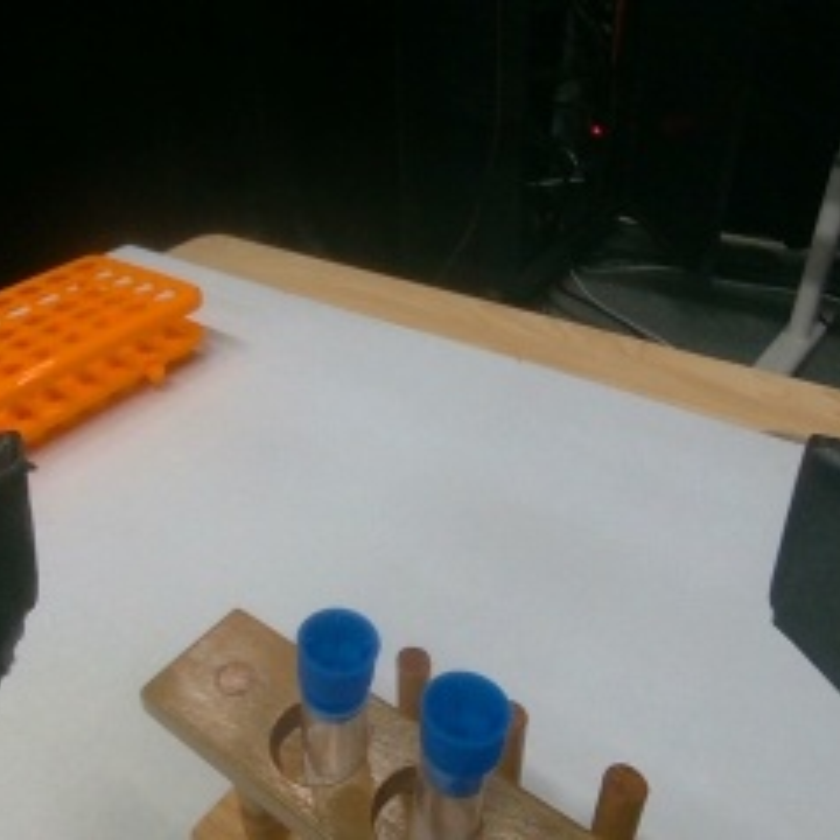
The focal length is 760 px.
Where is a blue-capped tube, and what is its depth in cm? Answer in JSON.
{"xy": [337, 642], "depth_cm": 14.9}
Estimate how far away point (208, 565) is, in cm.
34.6
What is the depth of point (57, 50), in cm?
119.6
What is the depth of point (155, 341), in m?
0.48
